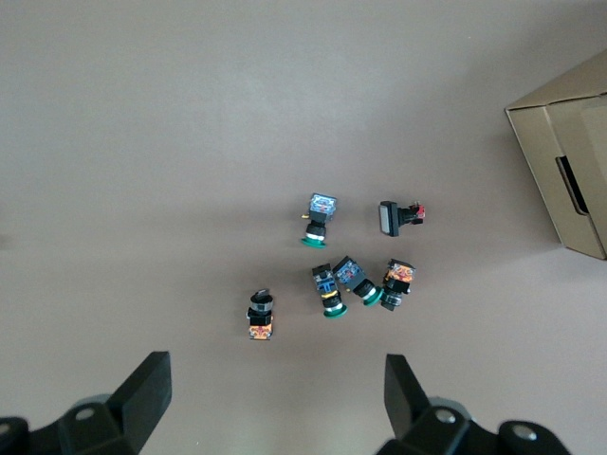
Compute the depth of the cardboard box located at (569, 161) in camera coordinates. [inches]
about 18.4 in
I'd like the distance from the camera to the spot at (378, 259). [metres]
about 0.583 m
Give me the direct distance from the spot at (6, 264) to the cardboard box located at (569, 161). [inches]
about 32.5 in
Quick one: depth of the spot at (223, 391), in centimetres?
about 62.3 cm
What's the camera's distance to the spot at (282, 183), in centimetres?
about 55.4 cm
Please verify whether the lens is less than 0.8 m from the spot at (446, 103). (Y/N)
Y
